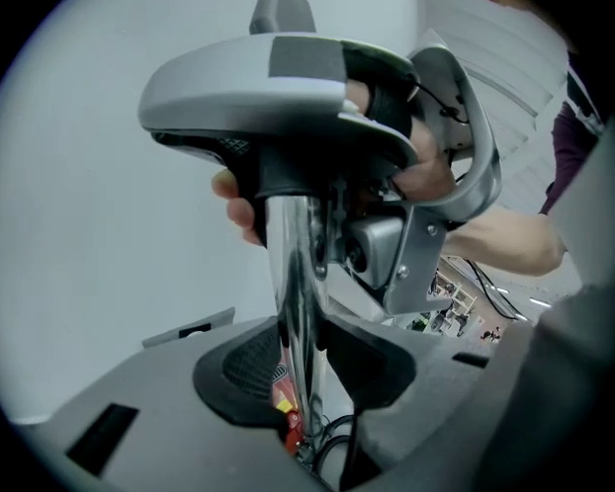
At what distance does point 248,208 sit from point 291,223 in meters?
0.044

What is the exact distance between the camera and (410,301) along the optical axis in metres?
0.081

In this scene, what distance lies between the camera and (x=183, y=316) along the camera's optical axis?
25.6 centimetres

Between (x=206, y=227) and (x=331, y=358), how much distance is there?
260 mm

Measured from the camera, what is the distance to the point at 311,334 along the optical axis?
80 mm

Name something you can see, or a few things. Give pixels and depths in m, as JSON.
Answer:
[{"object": "chrome wand", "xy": [296, 291], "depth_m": 0.075}]

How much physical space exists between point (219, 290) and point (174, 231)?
196mm

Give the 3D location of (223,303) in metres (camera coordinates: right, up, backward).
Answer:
(-0.227, -0.158, -0.360)

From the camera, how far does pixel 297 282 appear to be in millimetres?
74

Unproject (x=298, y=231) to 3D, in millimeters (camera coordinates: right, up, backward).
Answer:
(-4, 7, -71)

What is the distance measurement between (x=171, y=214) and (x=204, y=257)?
0.336 feet

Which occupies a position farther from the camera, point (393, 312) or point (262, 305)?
point (262, 305)

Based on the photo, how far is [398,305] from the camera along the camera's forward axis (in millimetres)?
80

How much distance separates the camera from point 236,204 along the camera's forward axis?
0.302ft

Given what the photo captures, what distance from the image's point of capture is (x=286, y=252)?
0.239ft

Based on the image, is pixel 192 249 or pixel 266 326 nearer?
pixel 266 326

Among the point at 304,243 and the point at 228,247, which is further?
the point at 228,247

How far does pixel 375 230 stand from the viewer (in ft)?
0.238
